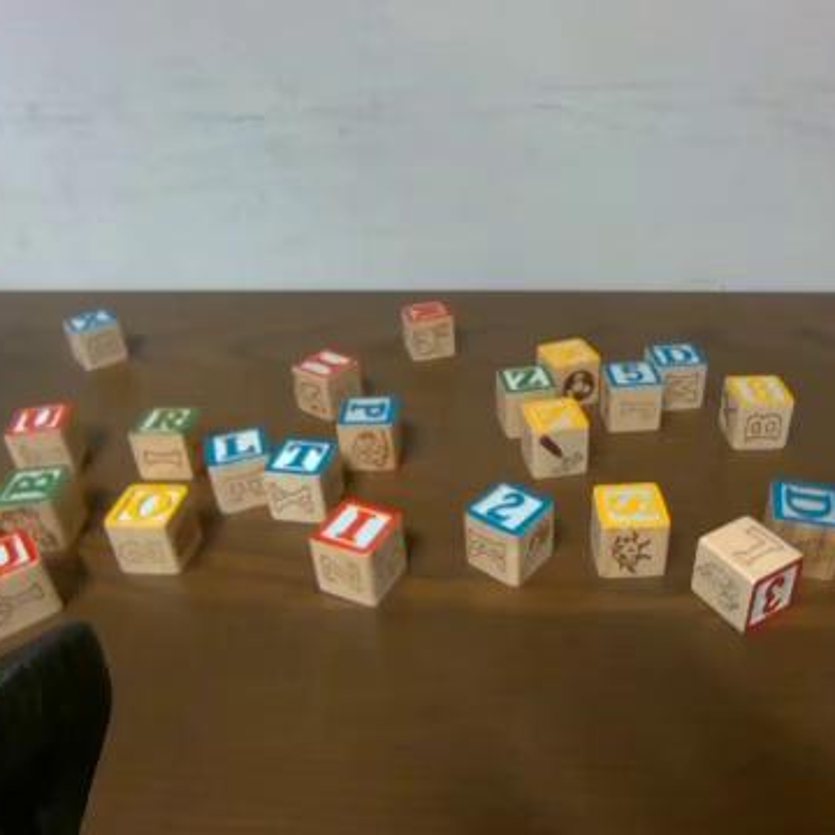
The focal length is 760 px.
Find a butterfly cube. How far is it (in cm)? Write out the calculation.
Position in the image: (748, 564)
Edge pixels: (703, 536), (787, 606)
Span in the image = √((787 − 703)² + (606 − 536)²) = 109 px
True span ≈ 4.4 cm
Distance = focal length × true span ÷ span in the image = 760 × 4.4 ÷ 109 = 30.7 cm
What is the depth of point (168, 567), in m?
0.34
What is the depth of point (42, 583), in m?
0.32
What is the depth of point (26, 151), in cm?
59.6
